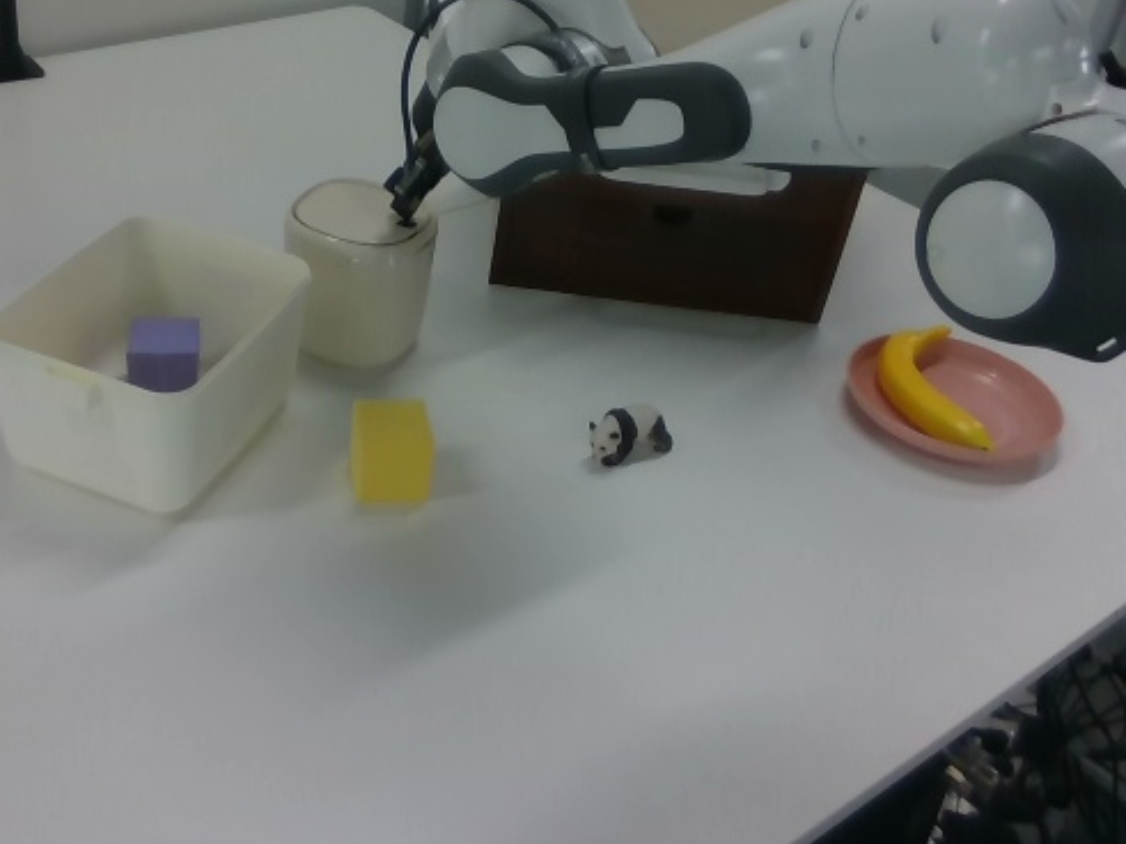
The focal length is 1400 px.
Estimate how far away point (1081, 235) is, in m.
0.640
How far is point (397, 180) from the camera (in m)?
1.174
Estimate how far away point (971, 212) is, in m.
0.668
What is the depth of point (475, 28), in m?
1.037
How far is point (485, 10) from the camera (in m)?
1.019
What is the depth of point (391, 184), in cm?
117.3
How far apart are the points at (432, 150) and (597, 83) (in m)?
0.298
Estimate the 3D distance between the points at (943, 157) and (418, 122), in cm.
48.1
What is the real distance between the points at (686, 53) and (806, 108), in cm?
8.2
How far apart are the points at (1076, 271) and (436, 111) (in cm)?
45.2
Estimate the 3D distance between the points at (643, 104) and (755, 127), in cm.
7.0
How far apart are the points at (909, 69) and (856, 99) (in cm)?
3.6
